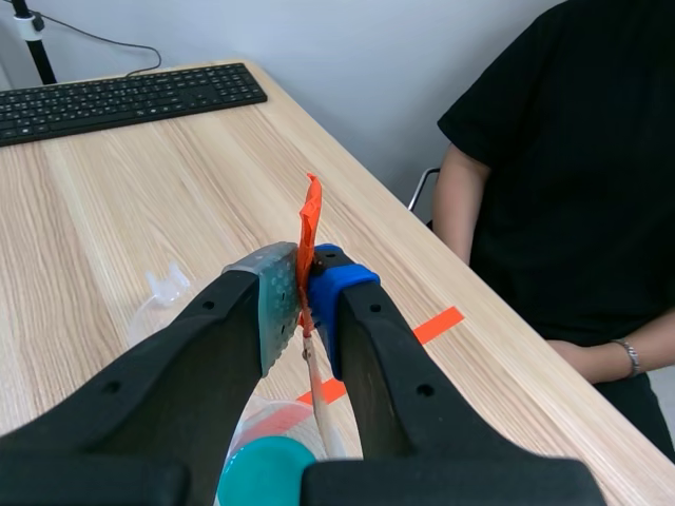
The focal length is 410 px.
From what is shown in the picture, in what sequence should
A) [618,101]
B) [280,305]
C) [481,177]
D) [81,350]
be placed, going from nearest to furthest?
[280,305], [81,350], [618,101], [481,177]

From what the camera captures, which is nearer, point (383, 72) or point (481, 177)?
point (481, 177)

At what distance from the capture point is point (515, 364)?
1.503ft

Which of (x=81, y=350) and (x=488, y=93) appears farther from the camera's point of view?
(x=488, y=93)

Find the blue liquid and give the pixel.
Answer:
(266, 470)

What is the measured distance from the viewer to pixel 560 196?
0.585m

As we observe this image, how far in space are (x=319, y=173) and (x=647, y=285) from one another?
0.505m

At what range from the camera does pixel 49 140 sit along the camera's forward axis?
0.581 m

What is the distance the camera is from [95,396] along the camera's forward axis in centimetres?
6.1

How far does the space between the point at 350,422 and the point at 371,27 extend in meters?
0.687

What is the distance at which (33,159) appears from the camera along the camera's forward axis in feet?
1.812

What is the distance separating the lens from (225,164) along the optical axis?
0.608 meters

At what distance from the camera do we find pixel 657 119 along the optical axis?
1.633 feet

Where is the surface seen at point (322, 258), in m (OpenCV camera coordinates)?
(-0.006, 0.002, 0.117)

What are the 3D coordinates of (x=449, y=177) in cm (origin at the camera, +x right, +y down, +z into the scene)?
(18.2, -12.5, 70.6)

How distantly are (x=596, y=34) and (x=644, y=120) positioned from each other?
0.127 metres

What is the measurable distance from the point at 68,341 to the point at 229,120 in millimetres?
423

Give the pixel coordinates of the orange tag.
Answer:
(308, 228)

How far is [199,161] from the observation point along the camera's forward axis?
60.3 cm
